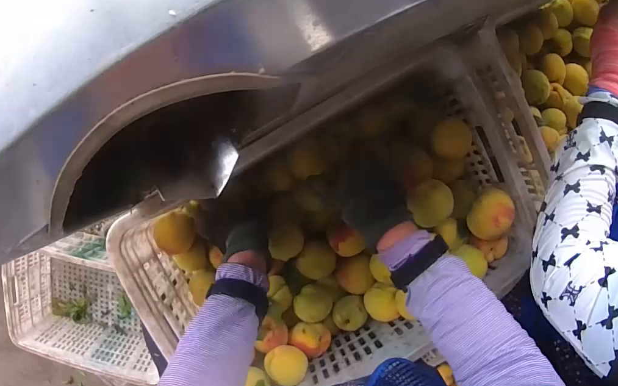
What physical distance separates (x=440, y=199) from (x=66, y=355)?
43.78 inches

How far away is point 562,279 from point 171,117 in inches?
15.47

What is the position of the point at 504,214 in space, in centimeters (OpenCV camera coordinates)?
(26.9, 3.2, 46.3)

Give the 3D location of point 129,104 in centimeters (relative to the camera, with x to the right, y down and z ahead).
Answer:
(-6.8, -3.3, 12.7)

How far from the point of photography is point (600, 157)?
29.6 centimetres

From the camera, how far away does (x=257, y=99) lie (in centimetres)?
32.6

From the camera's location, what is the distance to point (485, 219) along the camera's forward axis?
1.560ft

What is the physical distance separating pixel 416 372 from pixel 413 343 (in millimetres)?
48

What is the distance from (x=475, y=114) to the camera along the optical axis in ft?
1.585

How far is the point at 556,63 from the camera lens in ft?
2.091

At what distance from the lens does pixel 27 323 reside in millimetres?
917

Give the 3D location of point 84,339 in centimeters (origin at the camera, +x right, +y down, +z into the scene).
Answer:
(-72.9, 50.0, 100.5)

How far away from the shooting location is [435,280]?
0.358 m

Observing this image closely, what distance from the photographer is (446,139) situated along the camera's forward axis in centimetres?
51.2

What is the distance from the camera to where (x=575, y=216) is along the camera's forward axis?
29.6 cm

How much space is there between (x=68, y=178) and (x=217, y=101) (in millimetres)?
202
